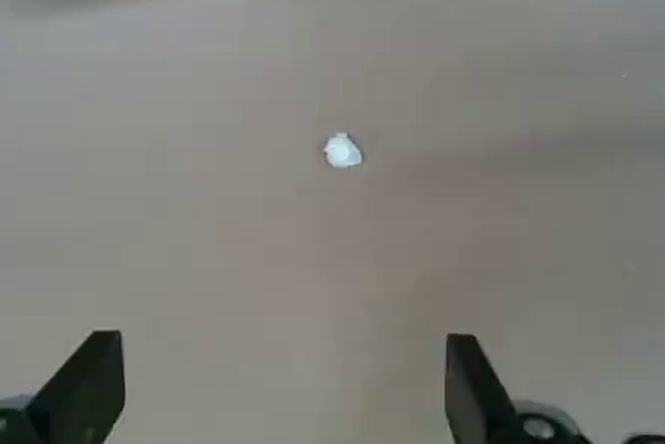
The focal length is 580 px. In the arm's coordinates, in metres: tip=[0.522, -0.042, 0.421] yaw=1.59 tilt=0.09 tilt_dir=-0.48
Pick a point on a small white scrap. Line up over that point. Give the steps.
Small white scrap: pixel (342, 155)
Going straight down, the gripper lands at: (336, 119)
Gap right in the picture ≈ 0.007 m
Gap up in the picture ≈ -0.035 m
Picture right, in the arm's axes = (cos(yaw), sin(yaw)) = (cos(1.59), sin(1.59)) = (-0.019, 1.000)
Picture up, in the arm's axes = (-sin(yaw), cos(yaw)) = (-1.000, -0.019)
Move = gap right · picture right + gap up · picture up = 0.007 · (-0.019, 1.000) + (-0.035) · (-1.000, -0.019) = (0.035, 0.008) m
New position = tip + move = (0.522, -0.042) + (0.035, 0.008) = (0.557, -0.034) m
Length of the move = √(0.035² + 0.008²) = 0.036 m
Lined up already (within 0.02 m)? 0.036 ≥ 0.02, so no
